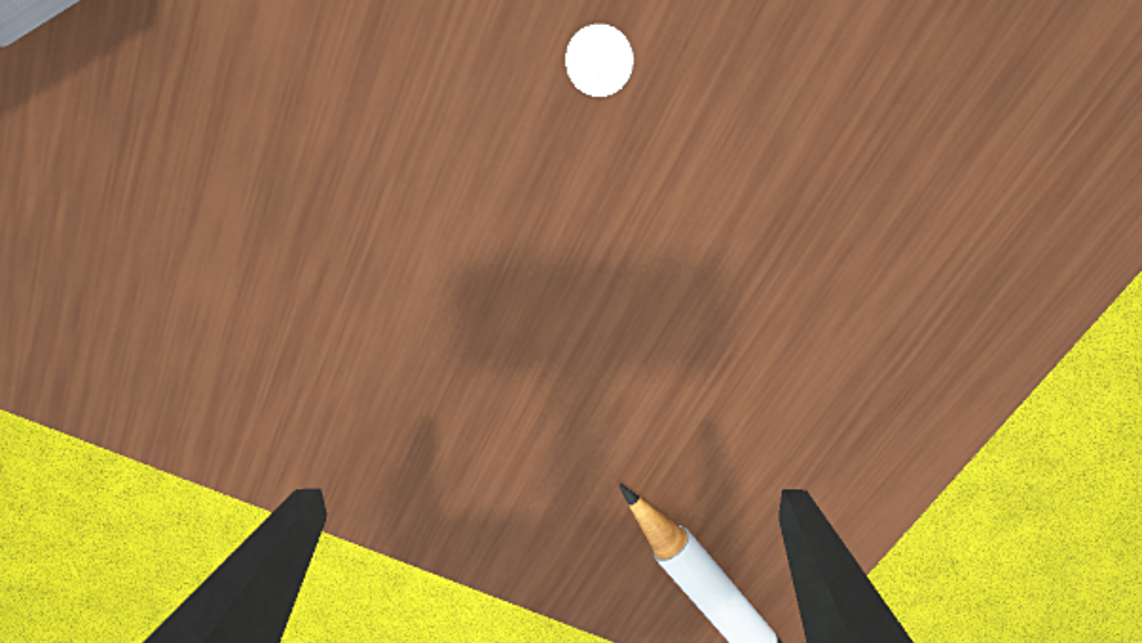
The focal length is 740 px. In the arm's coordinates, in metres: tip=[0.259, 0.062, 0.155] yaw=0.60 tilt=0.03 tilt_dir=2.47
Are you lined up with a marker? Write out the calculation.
Marker: at (710, 588)
Spot straight below the gripper: (580, 276)
Gap right in the picture ≈ 0.047 m
Gap up in the picture ≈ -0.116 m
Picture right, in the arm's axes = (cos(yaw), sin(yaw)) = (cos(0.60), sin(0.60)) = (0.825, 0.565)
Picture up, in the arm's axes = (-sin(yaw), cos(yaw)) = (-0.565, 0.825)
Move = gap right * picture right + gap up * picture up = 0.047 * (0.825, 0.565) + (-0.116) * (-0.565, 0.825) = (0.104, -0.069) m
Goal = tip + move = (0.259, 0.062) + (0.104, -0.069) = (0.363, -0.007) m
Distance to move = sqrt(0.104^2 + (-0.069)^2) = 0.125 m
Lined up (within 0.02 m)? 0.125 >= 0.02, so no
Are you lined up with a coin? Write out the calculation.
Coin: at (598, 59)
Spot straight below the gripper: (580, 276)
Gap right in the picture ≈ 0.006 m
Gap up in the picture ≈ 0.064 m
Picture right, in the arm's axes = (cos(yaw), sin(yaw)) = (cos(0.60), sin(0.60)) = (0.825, 0.565)
Picture up, in the arm's axes = (-sin(yaw), cos(yaw)) = (-0.565, 0.825)
Move = gap right * picture right + gap up * picture up = 0.006 * (0.825, 0.565) + 0.064 * (-0.565, 0.825) = (-0.031, 0.056) m
Goal = tip + move = (0.259, 0.062) + (-0.031, 0.056) = (0.228, 0.118) m
Distance to move = sqrt((-0.031)^2 + 0.056^2) = 0.064 m
Lined up (within 0.02 m)? 0.064 >= 0.02, so no
